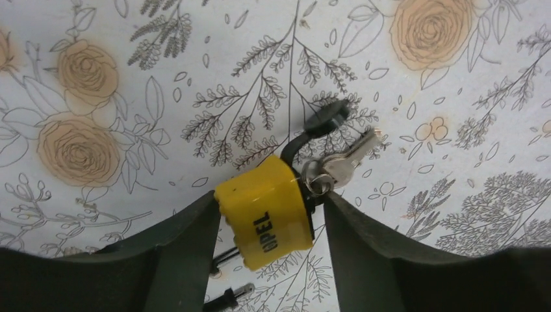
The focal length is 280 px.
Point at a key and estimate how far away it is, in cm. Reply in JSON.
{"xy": [339, 164], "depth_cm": 14.8}
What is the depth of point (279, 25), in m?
0.125
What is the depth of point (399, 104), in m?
0.142
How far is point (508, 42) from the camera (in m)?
0.135
